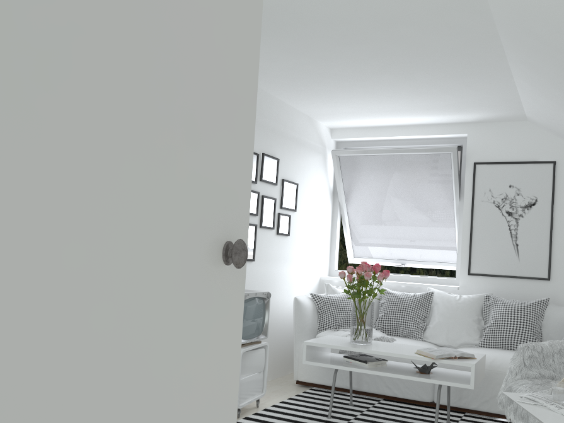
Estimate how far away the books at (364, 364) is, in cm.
403.3
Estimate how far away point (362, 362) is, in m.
4.03
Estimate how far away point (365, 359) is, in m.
4.04
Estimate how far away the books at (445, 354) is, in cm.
374.5
